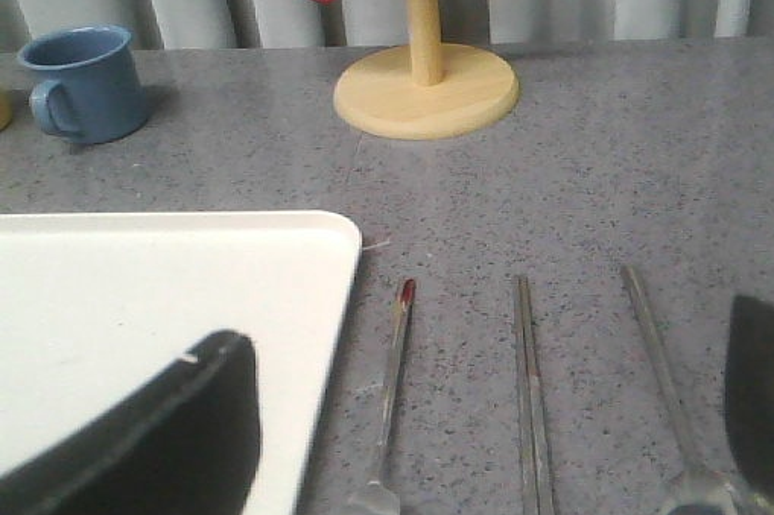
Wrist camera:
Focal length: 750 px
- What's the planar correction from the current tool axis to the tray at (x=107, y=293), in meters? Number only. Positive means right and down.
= -0.212, 0.137
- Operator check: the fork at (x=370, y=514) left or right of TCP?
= left
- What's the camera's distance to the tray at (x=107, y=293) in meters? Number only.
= 0.416
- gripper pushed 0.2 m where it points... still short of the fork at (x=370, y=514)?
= no
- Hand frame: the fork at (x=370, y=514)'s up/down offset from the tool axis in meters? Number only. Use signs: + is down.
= 0.165
